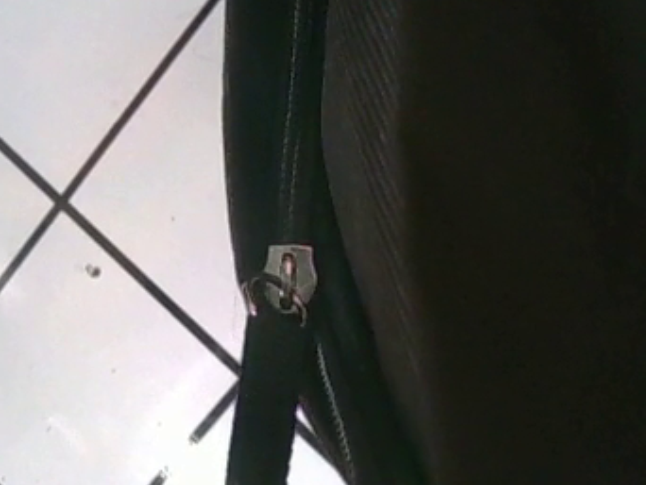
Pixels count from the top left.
range the spot at [221, 372] to the spot at [116, 65] (centimeters): 12.3
lens-to-spot at [101, 66] distance (centimeters): 28.4
estimated 3D distance, the spot at [2, 319] to the spot at [101, 66] (centimeters): 10.4
